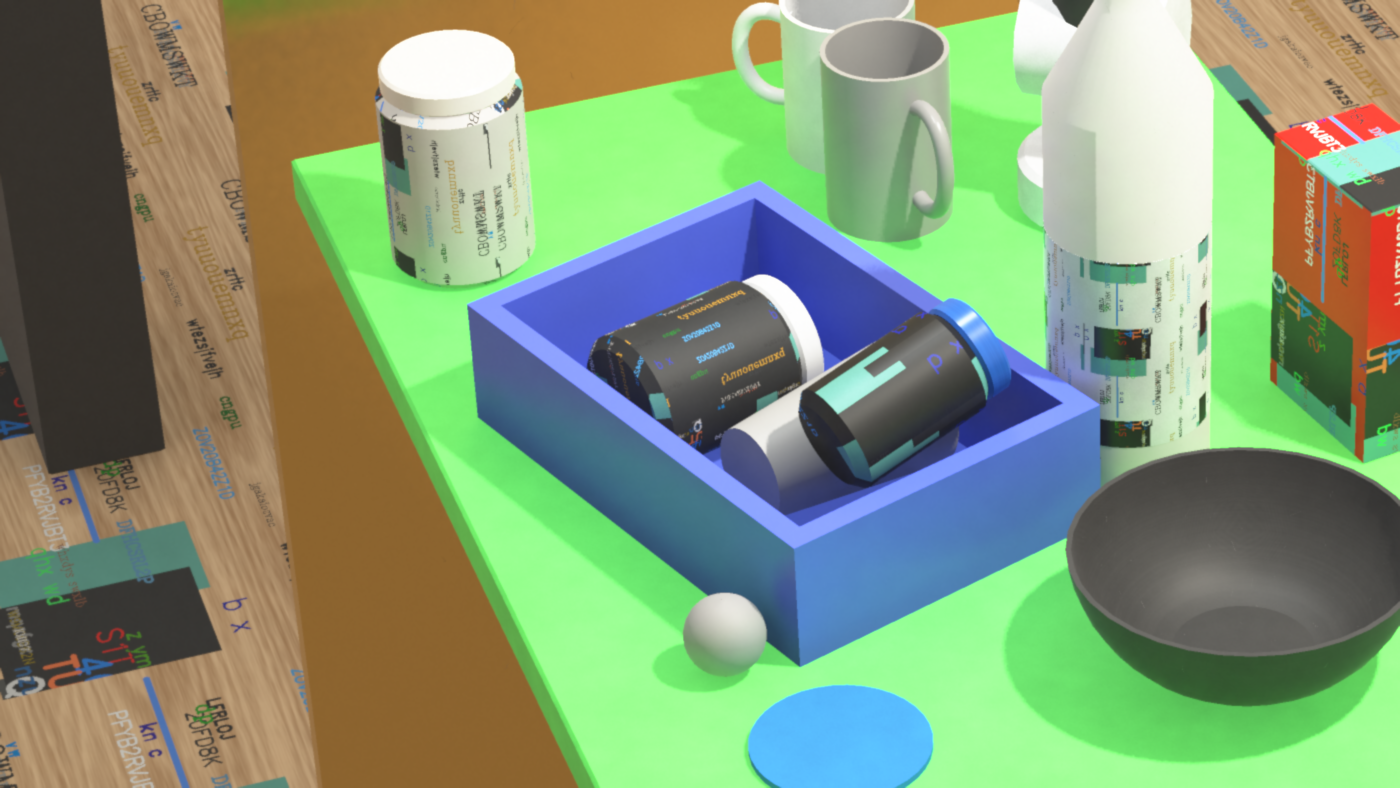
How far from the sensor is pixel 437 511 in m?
3.118

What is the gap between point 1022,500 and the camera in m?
2.390

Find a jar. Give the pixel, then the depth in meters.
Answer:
(455,159), 2.608 meters

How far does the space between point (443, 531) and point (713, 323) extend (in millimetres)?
700

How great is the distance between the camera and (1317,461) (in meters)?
2.355

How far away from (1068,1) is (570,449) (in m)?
0.401

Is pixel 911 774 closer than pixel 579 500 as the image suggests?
Yes

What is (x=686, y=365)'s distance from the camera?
244.7 centimetres

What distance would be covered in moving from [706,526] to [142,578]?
1777 mm

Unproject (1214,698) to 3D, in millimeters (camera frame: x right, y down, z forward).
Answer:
(254, 150, 2259)

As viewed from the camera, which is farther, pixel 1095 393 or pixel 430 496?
pixel 430 496

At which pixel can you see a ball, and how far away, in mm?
(724, 634), 2312 mm

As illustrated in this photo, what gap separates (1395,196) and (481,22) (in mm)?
750

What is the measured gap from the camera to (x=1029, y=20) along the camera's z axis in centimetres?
262.1

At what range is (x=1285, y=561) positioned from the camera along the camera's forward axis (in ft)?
7.766

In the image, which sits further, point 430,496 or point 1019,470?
point 430,496

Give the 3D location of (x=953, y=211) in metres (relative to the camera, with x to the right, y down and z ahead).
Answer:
(0.150, -0.108, 2.705)

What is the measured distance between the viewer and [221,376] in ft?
14.242

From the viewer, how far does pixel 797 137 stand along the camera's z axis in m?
2.749
